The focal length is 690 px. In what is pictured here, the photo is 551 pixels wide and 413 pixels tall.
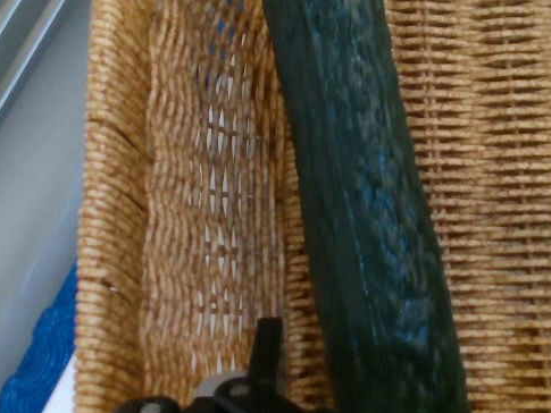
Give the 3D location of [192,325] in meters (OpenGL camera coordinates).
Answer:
(-0.026, -0.037, -0.214)

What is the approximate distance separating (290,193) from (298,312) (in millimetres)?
42

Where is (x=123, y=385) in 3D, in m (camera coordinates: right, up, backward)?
(-0.040, -0.047, -0.184)

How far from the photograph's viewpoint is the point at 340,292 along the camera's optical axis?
0.189 metres

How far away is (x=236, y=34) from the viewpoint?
0.249 meters

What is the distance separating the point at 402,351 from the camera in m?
0.180

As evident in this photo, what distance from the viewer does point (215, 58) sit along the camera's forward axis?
24.4cm

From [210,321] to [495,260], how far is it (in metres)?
0.097

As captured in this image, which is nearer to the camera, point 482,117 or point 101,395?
point 101,395

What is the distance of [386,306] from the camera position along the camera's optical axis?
182mm

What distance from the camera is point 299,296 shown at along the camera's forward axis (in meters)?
0.232

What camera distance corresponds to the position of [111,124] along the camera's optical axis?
0.201 metres

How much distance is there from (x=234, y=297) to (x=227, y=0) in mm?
107

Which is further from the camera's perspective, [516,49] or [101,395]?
[516,49]

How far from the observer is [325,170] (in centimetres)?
19.2

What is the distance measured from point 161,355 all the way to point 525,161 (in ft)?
0.451

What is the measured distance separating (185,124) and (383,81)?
7.1 centimetres

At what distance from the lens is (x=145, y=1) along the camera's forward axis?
0.740 feet

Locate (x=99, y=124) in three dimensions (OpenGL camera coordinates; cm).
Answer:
(-5.0, 2.3, -19.8)

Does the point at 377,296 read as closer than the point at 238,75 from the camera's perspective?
Yes

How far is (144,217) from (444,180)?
10.3cm
